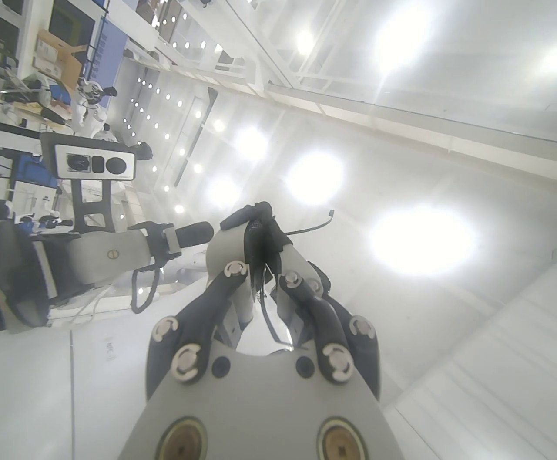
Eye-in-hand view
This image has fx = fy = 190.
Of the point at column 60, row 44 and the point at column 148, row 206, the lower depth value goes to the point at column 60, row 44.
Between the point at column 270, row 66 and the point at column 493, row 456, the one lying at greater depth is the point at column 270, row 66.
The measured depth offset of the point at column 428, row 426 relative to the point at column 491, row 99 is 85 cm.
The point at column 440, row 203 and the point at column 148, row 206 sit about 681 cm from each other.
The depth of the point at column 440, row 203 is 307 cm.
